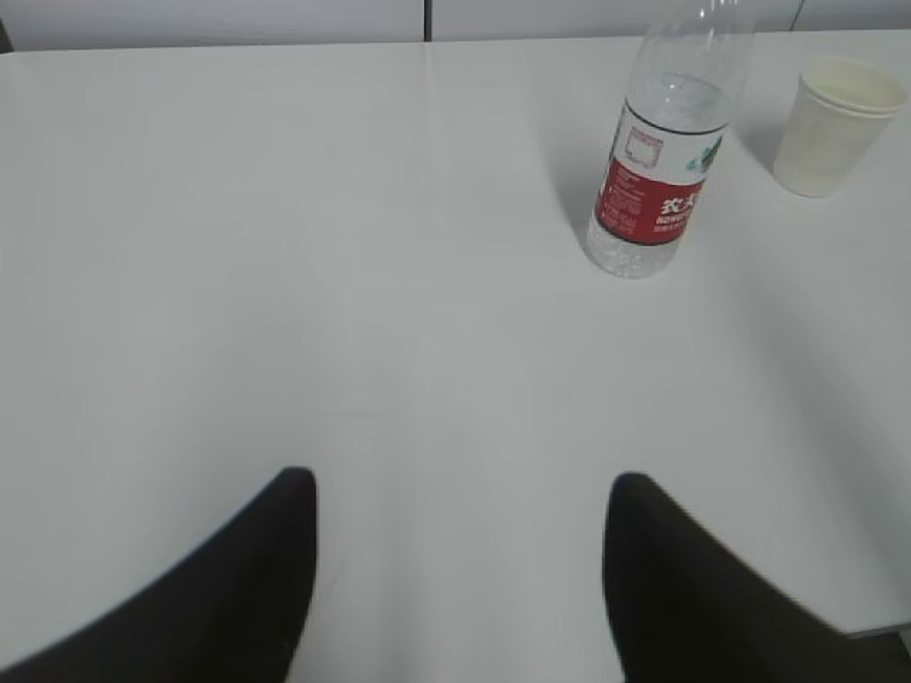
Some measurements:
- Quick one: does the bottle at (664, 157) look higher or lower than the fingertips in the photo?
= higher
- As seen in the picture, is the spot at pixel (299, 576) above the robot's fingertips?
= no
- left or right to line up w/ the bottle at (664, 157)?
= right
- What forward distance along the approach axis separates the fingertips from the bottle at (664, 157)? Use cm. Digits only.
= 33.5
